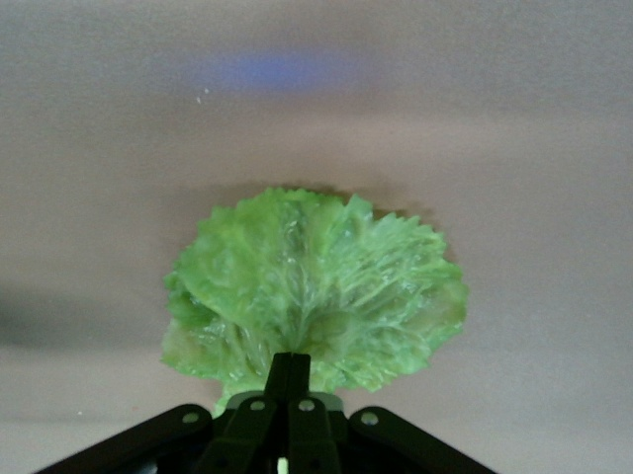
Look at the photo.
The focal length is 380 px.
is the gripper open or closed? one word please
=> closed
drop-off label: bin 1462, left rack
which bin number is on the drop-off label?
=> the label says bin 1462.
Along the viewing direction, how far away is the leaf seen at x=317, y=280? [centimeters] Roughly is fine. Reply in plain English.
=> It's 14 cm away.
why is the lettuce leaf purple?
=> it's not purple, it's green
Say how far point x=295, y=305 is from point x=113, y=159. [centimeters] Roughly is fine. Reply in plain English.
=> Looks like 8 cm.
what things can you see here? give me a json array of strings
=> ["green lettuce leaf", "black gripper", "beige surface"]
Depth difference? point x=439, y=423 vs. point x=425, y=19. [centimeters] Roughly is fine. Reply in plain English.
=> The gap is 11 cm.
